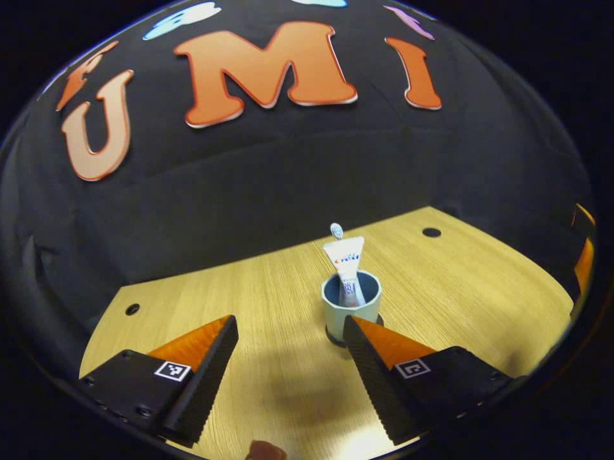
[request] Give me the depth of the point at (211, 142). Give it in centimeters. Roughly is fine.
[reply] 28 cm
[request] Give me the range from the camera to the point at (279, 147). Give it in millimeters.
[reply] 325 mm
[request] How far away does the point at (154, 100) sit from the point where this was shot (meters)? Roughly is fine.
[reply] 0.20 m
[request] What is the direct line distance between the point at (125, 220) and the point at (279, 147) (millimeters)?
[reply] 365 mm
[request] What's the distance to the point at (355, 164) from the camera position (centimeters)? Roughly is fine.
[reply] 38 cm
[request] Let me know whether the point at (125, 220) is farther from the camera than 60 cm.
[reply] No
